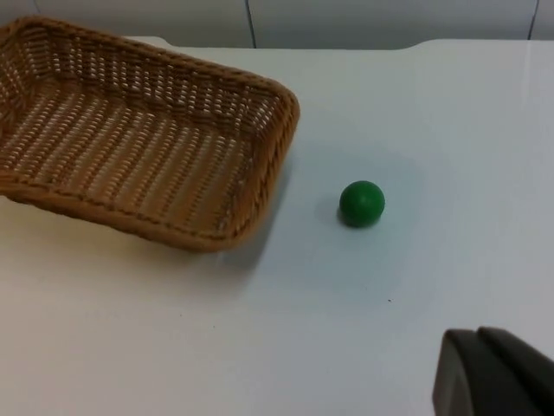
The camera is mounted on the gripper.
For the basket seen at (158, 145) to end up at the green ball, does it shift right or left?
right
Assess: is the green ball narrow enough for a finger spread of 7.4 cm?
yes
